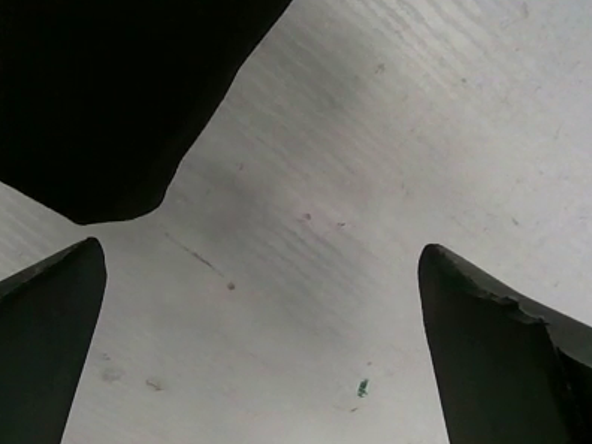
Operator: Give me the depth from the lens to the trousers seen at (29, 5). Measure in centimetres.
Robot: approximately 15.1 centimeters
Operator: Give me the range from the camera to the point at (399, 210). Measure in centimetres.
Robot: approximately 18.4 centimeters
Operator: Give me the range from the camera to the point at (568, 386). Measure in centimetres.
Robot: approximately 7.7 centimeters
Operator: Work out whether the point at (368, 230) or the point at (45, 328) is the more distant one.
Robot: the point at (368, 230)
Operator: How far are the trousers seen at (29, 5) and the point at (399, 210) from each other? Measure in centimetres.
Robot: approximately 12.1 centimeters
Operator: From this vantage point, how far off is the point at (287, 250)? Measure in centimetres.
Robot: approximately 18.8 centimeters
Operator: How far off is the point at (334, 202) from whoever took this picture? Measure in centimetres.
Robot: approximately 18.2 centimeters
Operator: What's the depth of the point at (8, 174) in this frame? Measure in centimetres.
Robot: approximately 17.1 centimeters
